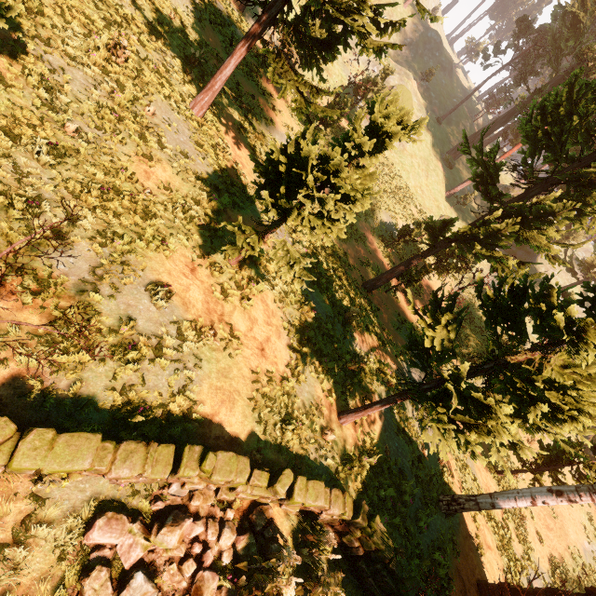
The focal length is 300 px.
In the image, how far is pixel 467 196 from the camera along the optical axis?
133 ft

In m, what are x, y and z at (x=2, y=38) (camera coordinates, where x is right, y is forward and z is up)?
(-7.25, 7.30, 6.36)

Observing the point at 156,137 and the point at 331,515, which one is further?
the point at 156,137

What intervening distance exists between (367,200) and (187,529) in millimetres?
7341

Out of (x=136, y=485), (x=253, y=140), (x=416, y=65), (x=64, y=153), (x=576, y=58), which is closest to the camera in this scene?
(x=136, y=485)

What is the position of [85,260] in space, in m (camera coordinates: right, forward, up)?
(-4.48, 6.27, 0.79)

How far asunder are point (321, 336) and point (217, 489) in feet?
21.5

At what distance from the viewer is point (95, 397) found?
5.11m

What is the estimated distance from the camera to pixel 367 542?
682cm

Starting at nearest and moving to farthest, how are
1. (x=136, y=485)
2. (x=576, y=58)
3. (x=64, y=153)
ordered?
(x=136, y=485) < (x=64, y=153) < (x=576, y=58)

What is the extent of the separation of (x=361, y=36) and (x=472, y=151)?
57.5 m

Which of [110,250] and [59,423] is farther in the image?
[110,250]

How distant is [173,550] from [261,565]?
1.62 m

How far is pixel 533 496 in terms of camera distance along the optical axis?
10055mm

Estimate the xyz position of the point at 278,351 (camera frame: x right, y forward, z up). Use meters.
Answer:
(-0.59, 9.18, -1.65)

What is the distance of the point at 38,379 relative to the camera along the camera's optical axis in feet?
15.4

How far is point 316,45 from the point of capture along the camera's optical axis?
12.3m

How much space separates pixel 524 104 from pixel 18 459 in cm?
5345

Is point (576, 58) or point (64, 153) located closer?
point (64, 153)

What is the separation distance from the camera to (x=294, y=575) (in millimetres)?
6195

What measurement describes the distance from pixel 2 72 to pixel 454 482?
2059 centimetres

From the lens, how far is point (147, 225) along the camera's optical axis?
775 cm

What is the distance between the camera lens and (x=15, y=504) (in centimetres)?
395
